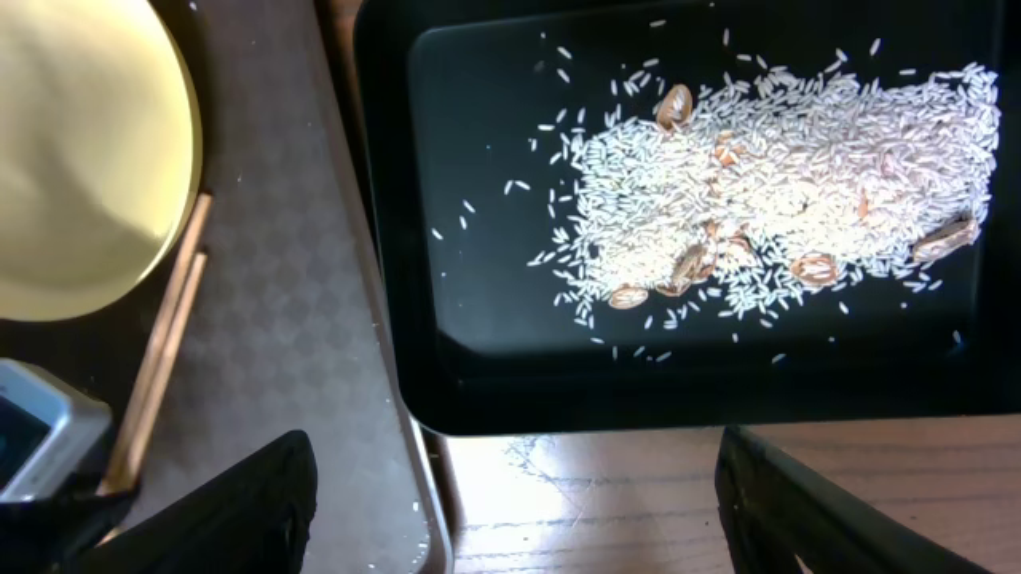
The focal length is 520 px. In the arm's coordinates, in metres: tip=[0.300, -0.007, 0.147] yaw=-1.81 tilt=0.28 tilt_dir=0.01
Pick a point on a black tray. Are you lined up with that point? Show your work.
Black tray: at (504, 372)
Going straight down, the gripper lands at: (530, 306)
Gap right in the image: about -0.012 m
Gap up in the image: about -0.034 m
Image right, in the arm's axes = (cos(yaw), sin(yaw)) = (cos(-1.81), sin(-1.81)) = (-0.237, -0.972)
Image up, in the arm's axes = (-sin(yaw), cos(yaw)) = (0.972, -0.237)
Move = gap right * image right + gap up * image up = -0.012 * (-0.237, -0.972) + (-0.034) * (0.972, -0.237) = (-0.030, 0.020) m
Target = tip + move = (0.300, -0.007) + (-0.030, 0.020) = (0.270, 0.013) m
Distance to move = sqrt((-0.030)^2 + 0.020^2) = 0.036 m
Lined up (within 0.02 m)? 0.036 >= 0.02, so no
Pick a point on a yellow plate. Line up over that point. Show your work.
Yellow plate: at (101, 133)
Going straight down, the gripper lands at: (530, 306)
Gap right in the image: about -0.209 m
Gap up in the image: about 0.082 m
Image right, in the arm's axes = (cos(yaw), sin(yaw)) = (cos(-1.81), sin(-1.81)) = (-0.237, -0.972)
Image up, in the arm's axes = (-sin(yaw), cos(yaw)) = (0.972, -0.237)
Move = gap right * image right + gap up * image up = -0.209 * (-0.237, -0.972) + 0.082 * (0.972, -0.237) = (0.129, 0.184) m
Target = tip + move = (0.300, -0.007) + (0.129, 0.184) = (0.429, 0.177) m
Distance to move = sqrt(0.129^2 + 0.184^2) = 0.225 m
Lined up before moving (within 0.02 m)? 0.225 >= 0.02, so no
